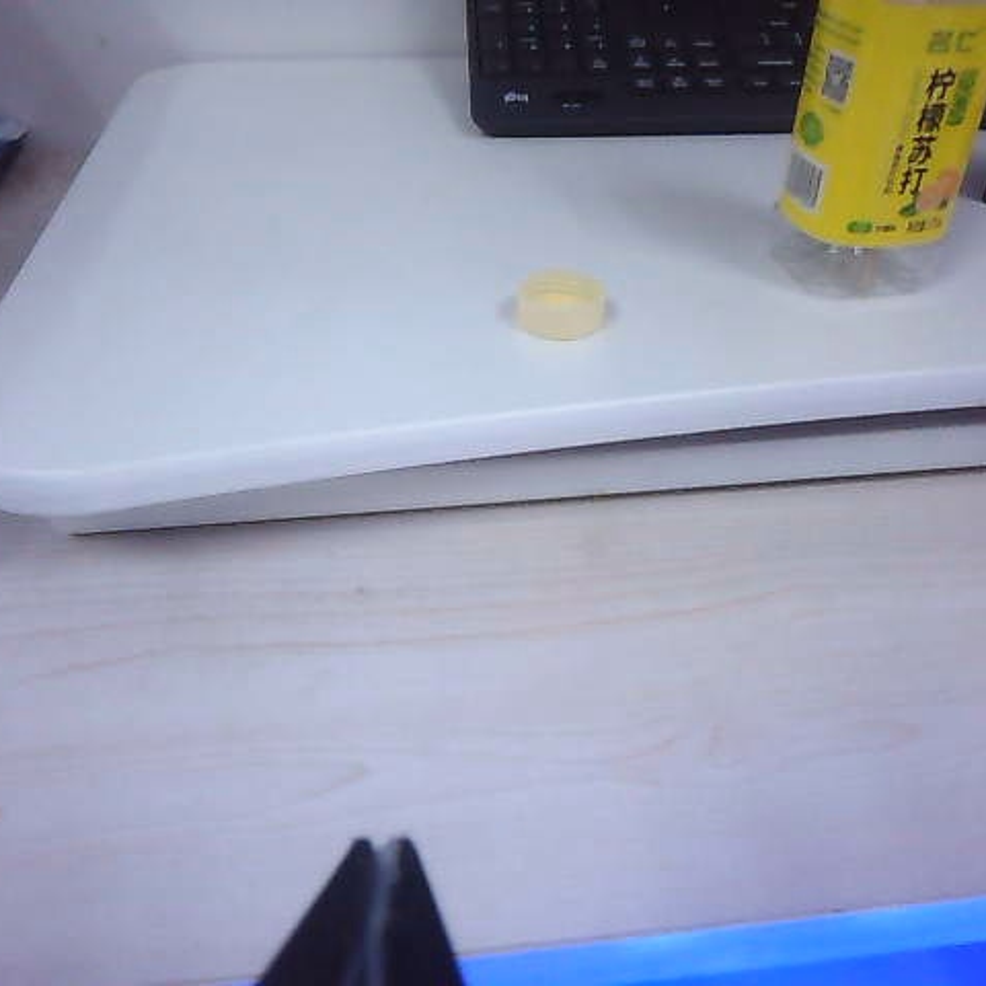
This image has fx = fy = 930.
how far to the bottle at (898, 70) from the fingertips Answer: 13 in
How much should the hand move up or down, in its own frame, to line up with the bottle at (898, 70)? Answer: up 2 in
